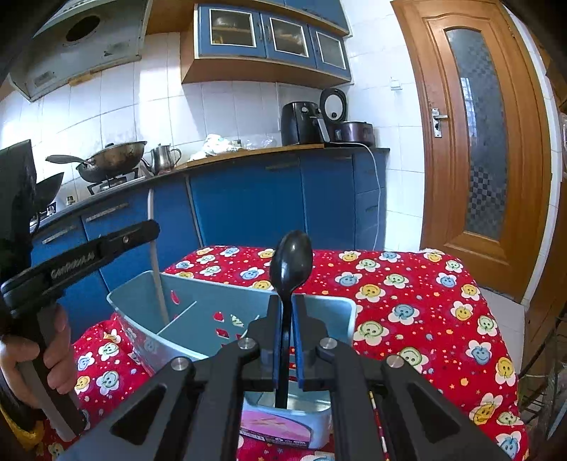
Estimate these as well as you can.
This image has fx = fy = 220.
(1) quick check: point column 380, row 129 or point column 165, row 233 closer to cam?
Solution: point column 165, row 233
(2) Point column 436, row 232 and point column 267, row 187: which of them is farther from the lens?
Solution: point column 436, row 232
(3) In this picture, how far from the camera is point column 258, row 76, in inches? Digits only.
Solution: 39.9
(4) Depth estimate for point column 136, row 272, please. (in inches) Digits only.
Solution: 23.3
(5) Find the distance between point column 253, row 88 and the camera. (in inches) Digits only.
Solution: 43.5
